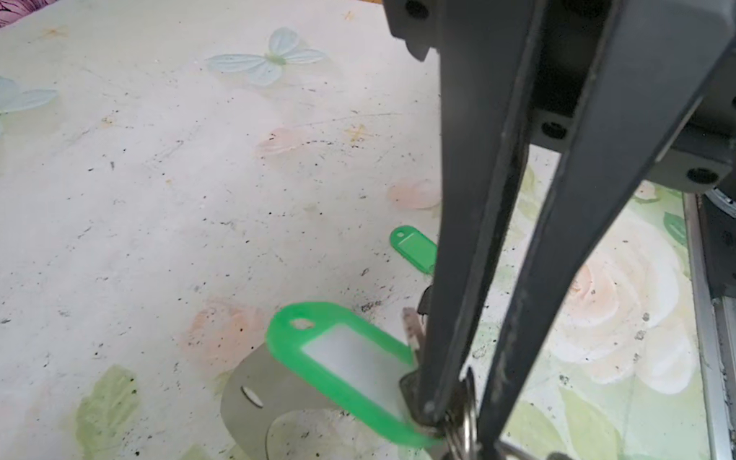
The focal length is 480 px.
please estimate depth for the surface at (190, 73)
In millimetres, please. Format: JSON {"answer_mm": 534}
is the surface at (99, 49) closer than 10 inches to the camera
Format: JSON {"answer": false}
